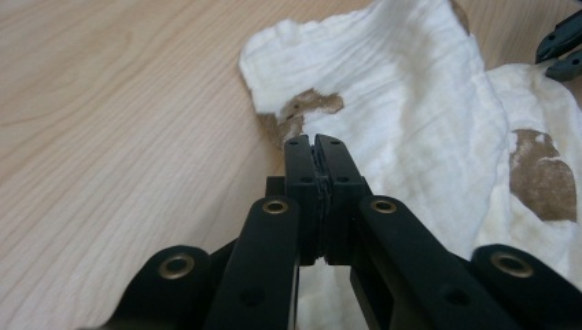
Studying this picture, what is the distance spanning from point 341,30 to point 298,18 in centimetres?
3.2

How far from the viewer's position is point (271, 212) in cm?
7.4

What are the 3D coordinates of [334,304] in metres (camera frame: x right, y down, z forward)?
(0.015, 0.048, 0.102)

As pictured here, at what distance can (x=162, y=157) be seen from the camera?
141 mm

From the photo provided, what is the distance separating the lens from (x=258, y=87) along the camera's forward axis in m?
0.163

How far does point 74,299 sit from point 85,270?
0.034ft

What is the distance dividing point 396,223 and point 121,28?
184 mm

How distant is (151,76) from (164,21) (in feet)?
0.140

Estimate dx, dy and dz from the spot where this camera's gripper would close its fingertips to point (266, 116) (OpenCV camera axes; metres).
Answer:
(-0.022, -0.031, 0.041)

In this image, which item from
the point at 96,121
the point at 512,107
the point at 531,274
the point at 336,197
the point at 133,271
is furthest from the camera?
the point at 512,107

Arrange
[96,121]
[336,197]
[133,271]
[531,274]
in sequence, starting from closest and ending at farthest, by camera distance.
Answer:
[531,274]
[336,197]
[133,271]
[96,121]

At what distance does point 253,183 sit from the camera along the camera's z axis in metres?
0.141

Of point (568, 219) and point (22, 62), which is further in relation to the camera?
point (22, 62)

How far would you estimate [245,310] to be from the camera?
48 mm

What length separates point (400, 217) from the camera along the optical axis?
0.230 feet

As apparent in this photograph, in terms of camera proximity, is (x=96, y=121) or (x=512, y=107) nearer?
(x=96, y=121)

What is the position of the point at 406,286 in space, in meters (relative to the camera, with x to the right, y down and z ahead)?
(0.021, 0.022, 0.052)

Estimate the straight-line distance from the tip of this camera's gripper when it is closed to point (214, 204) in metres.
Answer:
0.051

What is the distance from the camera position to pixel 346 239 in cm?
8.3

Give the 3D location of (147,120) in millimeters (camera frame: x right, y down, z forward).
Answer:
(-71, -22, 148)

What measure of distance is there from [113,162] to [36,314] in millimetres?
63

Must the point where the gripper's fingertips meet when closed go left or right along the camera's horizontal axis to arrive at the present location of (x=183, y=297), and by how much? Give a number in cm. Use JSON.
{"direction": "left", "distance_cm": 3.0}

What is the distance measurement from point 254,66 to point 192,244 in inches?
3.97

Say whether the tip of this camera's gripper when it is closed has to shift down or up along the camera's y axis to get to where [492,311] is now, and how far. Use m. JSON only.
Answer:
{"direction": "down", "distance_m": 0.016}

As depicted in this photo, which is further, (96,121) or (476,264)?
(96,121)

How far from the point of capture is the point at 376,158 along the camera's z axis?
0.424ft

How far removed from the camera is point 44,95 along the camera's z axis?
0.478ft
